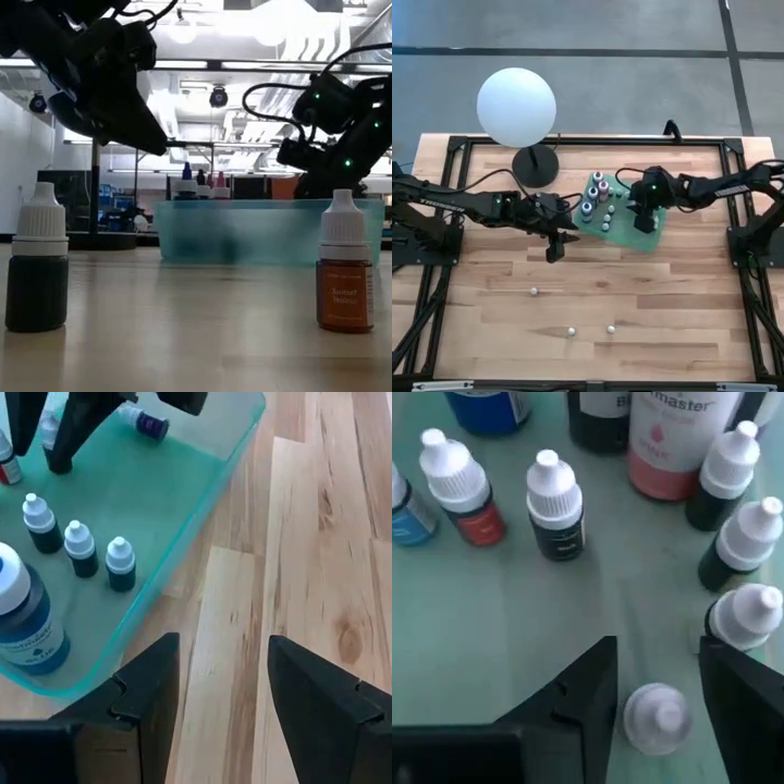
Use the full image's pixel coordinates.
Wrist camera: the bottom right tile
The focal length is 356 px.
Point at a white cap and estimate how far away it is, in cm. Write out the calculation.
Location: (658, 712)
Opposite edges: (657, 683), (657, 755)
Apparent size = 755 - 683 = 72 px
Actual size ≈ 2.0 cm
Depth = focal length * actual size / apparent size = 356 * 2.0 / 72 = 9.9 cm
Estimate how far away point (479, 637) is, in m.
0.135
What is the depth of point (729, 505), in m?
0.140
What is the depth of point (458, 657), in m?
0.132
